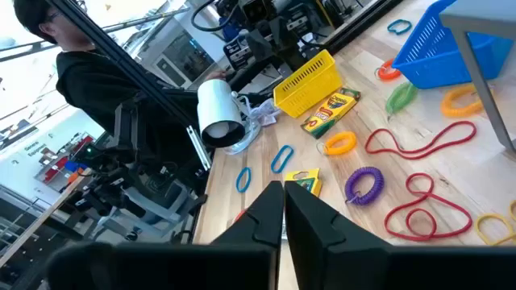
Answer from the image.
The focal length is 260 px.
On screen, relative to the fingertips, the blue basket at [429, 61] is higher.
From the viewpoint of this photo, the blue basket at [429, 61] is 12.6 inches away.
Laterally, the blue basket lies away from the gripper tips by 7.9 inches right.
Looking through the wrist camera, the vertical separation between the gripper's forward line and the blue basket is 1.6 inches up.
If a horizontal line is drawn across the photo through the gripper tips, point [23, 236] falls below it.
